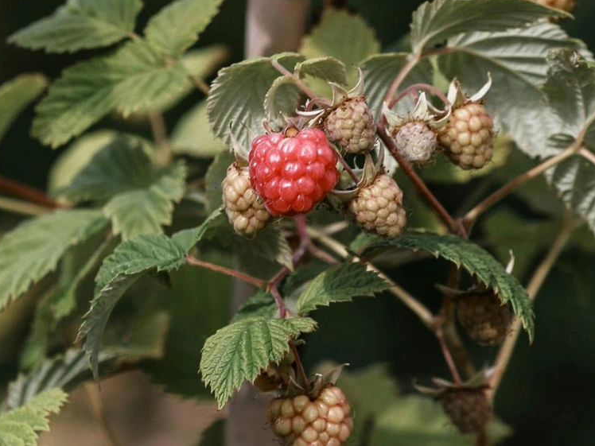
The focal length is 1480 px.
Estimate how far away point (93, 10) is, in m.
0.411
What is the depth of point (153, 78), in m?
0.391
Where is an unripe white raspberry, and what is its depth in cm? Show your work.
Pixel: (243, 202)
Opposite edges: (231, 165), (254, 234)
Span in the image = √((254 − 231)² + (234 − 165)²) = 73 px
Actual span ≈ 1.5 cm
Depth = focal length × actual span ÷ span in the image = 1480 × 1.5 ÷ 73 = 30.4 cm
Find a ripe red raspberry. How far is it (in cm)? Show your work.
Pixel: (293, 169)
Opposite edges: (258, 195), (330, 144)
Span in the image = √((330 − 258)² + (195 − 144)²) = 88 px
Actual span ≈ 1.7 cm
Depth = focal length × actual span ÷ span in the image = 1480 × 1.7 ÷ 88 = 28.6 cm
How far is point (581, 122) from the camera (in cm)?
34.2
